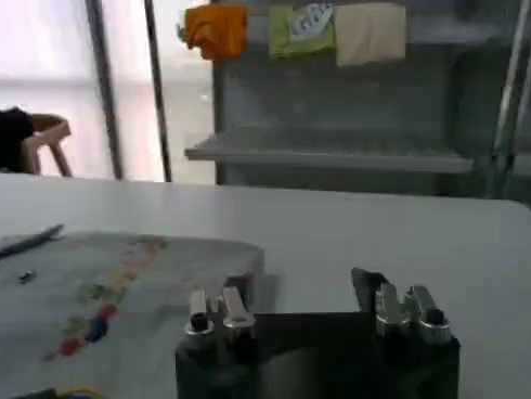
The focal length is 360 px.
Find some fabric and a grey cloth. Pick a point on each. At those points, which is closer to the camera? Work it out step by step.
Fabric: pixel (368, 24), depth ~ 97.6 cm
Grey cloth: pixel (7, 316), depth ~ 31.0 cm
Compare the depths: 31.0 < 97.6
Closer to the camera: grey cloth
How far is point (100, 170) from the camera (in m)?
2.039
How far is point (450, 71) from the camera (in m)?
1.307
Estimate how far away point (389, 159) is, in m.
1.076
